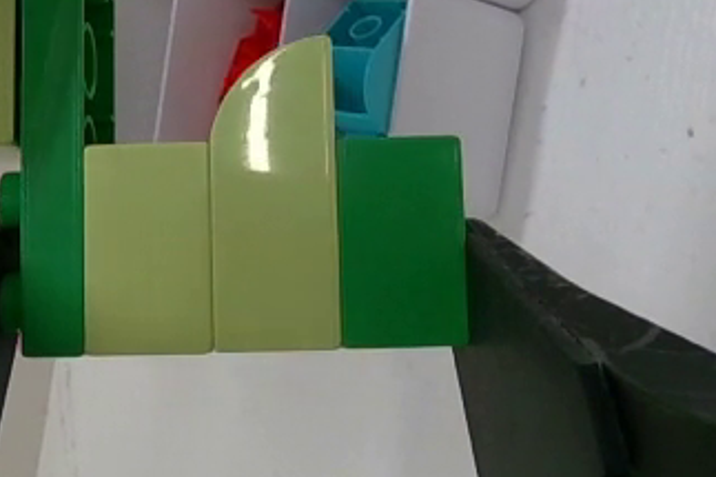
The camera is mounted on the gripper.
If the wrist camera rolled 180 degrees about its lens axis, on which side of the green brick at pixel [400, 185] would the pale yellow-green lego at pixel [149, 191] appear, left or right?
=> Right
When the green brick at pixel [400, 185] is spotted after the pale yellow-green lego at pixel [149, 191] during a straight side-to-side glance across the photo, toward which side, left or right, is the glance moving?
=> Right
